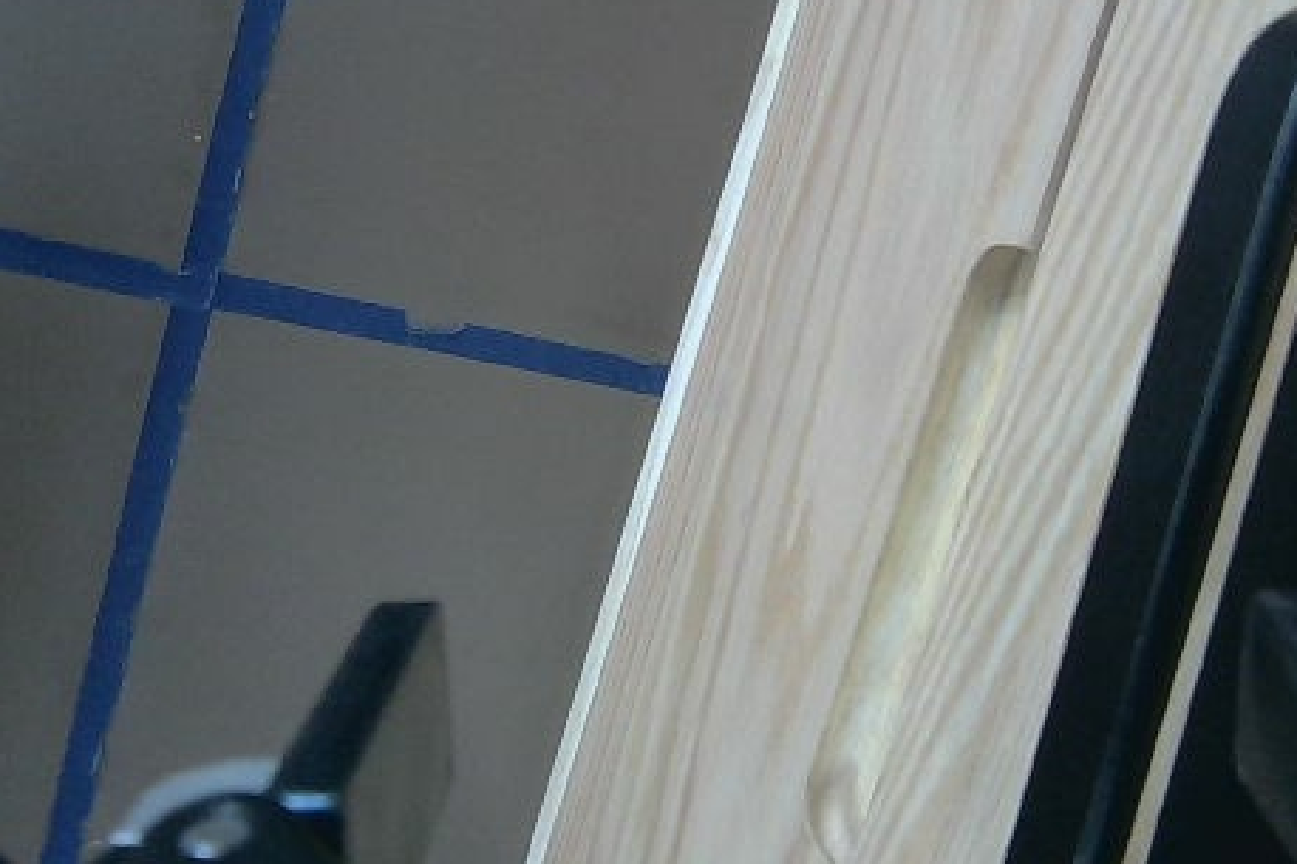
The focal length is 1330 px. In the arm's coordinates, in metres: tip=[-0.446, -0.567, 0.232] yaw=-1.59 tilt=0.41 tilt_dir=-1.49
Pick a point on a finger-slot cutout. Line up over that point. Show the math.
Finger-slot cutout: pixel (935, 550)
Where the gripper would land: (480, 335)
Error right in the image ≈ 0.060 m
Error up in the image ≈ -0.025 m
Image right, in the arm's axes = (cos(yaw), sin(yaw)) = (cos(-1.59), sin(-1.59)) = (-0.019, -1.000)
Image up, in the arm's axes = (-sin(yaw), cos(yaw)) = (1.000, -0.019)
Move = error right · image right + error up · image up = 0.060 · (-0.019, -1.000) + (-0.025) · (1.000, -0.019) = (-0.026, -0.060) m
New position = tip + move = (-0.446, -0.567) + (-0.026, -0.060) = (-0.472, -0.627) m
Length of the move = √((-0.026)² + (-0.060)²) = 0.065 m
Lined up before moving (within 0.02 m)? 0.065 ≥ 0.02, so no
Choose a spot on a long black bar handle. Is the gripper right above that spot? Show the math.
Long black bar handle: pixel (1219, 468)
Where the gripper would land: (480, 335)
Error right in the image ≈ 0.039 m
Error up in the image ≈ 0.021 m (measured parallel to the ground, though from here the point appears below the landing spot)
Image right, in the arm's axes = (cos(yaw), sin(yaw)) = (cos(-1.59), sin(-1.59)) = (-0.019, -1.000)
Image up, in the arm's axes = (-sin(yaw), cos(yaw)) = (1.000, -0.019)
Move = error right · image right + error up · image up = 0.039 · (-0.019, -1.000) + 0.021 · (1.000, -0.019) = (0.020, -0.039) m
New position = tip + move = (-0.446, -0.567) + (0.020, -0.039) = (-0.426, -0.606) m
Length of the move = √(0.020² + (-0.039)²) = 0.044 m
Lined up (within 0.02 m)? 0.044 ≥ 0.02, so no
